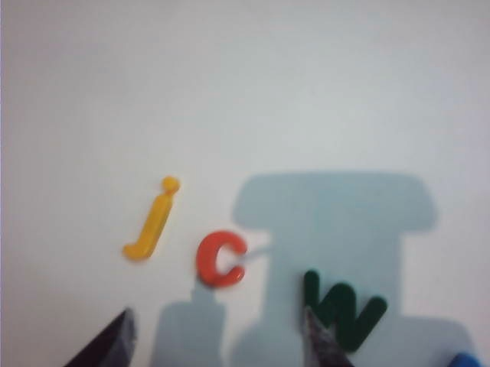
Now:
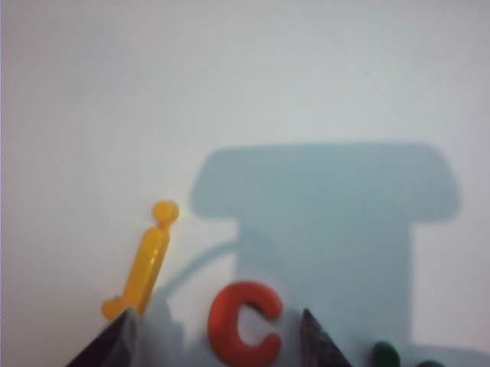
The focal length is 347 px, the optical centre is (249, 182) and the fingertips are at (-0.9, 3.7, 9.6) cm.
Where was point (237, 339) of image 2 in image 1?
[215, 268]
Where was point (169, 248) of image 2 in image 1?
[172, 209]
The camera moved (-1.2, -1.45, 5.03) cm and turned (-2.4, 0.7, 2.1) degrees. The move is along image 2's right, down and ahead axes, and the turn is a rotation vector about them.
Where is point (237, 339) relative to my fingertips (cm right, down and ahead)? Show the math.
Same point in image 1: (215, 268)
Lens distortion: small
Corrected for the turn = (215, 268) rotated by (2.4, -0.7, -2.1) degrees = (214, 254)
Disparity in y = 254 - 339 = -85 px
Pixels from centre = 254 - 182 = 72 px
Depth = (focal length × move down - pixels from centre × move ahead) / disparity = (347 × (-1.45) - 72 × 5.03) / (-85) = (-503.15 - 362.16) / (-85) = -865.31 / (-85) = 10.2 cm
Right of the camera = (x - centre x) × depth / focal length = (237 - 249) × 10.2 / 347 = -0.4 cm
Down from the camera = (y - centre y) × depth / focal length = (339 - 182) × 10.2 / 347 = 4.6 cm
Offset = (right, down, depth) - fingertips = (-0.4, 4.6, 10.2) - (-0.9, 3.7, 9.6) = (0.5, 0.9, 0.6) cm
Is that point where the fingertips would close? maybe
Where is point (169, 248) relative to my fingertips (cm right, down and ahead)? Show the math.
Same point in image 1: (172, 209)
Lens distortion: small
Corrected for the turn = (172, 209) rotated by (2.4, -0.7, -2.1) degrees = (169, 197)
Disparity in y = 197 - 248 = -51 px
Pixels from centre = 197 - 182 = 15 px
Depth = (focal length × move down - pixels from centre × move ahead) / disparity = (347 × (-1.45) - 15 × 5.03) / (-51) = (-503.15 - 75.45) / (-51) = -578.6 / (-51) = 11.3 cm
Right of the camera = (x - centre x) × depth / focal length = (169 - 249) × 11.3 / 347 = -2.6 cm
Down from the camera = (y - centre y) × depth / focal length = (248 - 182) × 11.3 / 347 = 2.1 cm
Offset = (right, down, depth) - fingertips = (-2.6, 2.1, 11.3) - (-0.9, 3.7, 9.6) = (-1.7, -1.6, 1.7) cm
Is that point where the fingertips would close? no
